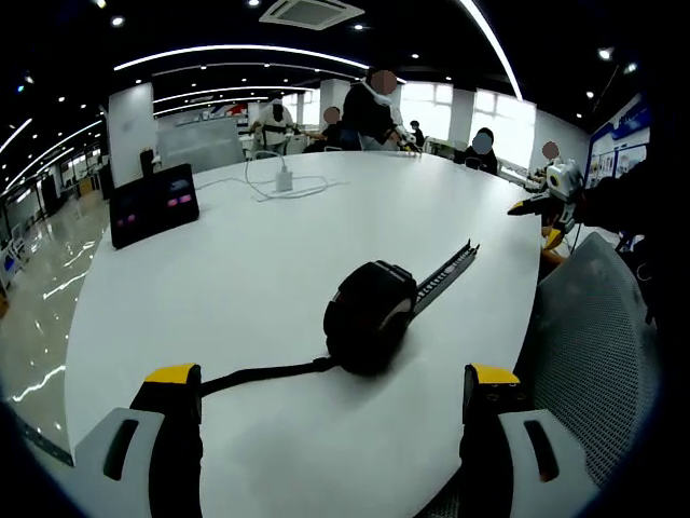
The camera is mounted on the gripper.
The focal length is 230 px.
**Relative to point (493, 291), how far back does point (271, 164) sit? I need it in inches. Round it.**
25

**Relative to the case near (370, 317), how far back does point (328, 298) sit? I need it in inches. Round it.**
5

**Relative to point (222, 305), how far back does point (197, 176) sit? I need it in inches. Round it.**
23

**Relative to point (250, 334), how far back does point (519, 155) sit? I need it in inches. Round it.**
118

**Please give distance of point (271, 164) from the case near (370, 317). I need it in inches. Round it.**
38

